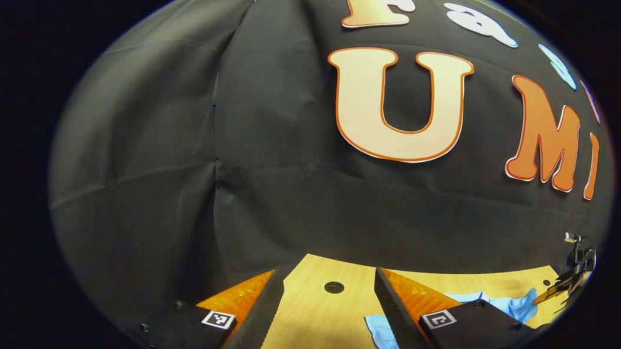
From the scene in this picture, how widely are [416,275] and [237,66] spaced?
93.5 cm

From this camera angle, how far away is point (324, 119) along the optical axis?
49.8cm

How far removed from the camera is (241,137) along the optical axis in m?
0.500

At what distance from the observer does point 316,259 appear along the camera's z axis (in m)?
0.554

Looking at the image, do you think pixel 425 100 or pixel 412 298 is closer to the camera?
pixel 412 298

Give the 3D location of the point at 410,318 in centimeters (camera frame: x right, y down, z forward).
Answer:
(5.0, 8.4, 6.0)

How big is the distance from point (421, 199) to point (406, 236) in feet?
0.452

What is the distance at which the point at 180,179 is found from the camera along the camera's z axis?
42.6 centimetres

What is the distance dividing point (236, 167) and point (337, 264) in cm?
45.0

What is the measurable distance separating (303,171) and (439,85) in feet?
1.402

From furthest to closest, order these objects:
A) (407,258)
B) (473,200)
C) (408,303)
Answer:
1. (407,258)
2. (473,200)
3. (408,303)

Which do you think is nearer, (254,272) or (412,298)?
(412,298)

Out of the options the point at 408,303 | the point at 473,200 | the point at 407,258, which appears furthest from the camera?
the point at 407,258

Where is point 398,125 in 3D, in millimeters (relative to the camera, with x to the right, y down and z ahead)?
(198, -132, 387)

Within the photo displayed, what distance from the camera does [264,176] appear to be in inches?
20.39

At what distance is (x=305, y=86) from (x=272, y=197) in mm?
379

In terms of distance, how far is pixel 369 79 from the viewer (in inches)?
15.74

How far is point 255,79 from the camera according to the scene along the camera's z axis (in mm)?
494

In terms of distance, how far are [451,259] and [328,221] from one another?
0.429 metres

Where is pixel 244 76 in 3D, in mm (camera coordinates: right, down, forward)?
(-209, -341, 486)

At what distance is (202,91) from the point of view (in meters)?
0.452

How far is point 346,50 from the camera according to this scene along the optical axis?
411mm

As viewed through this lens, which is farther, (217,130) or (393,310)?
(217,130)
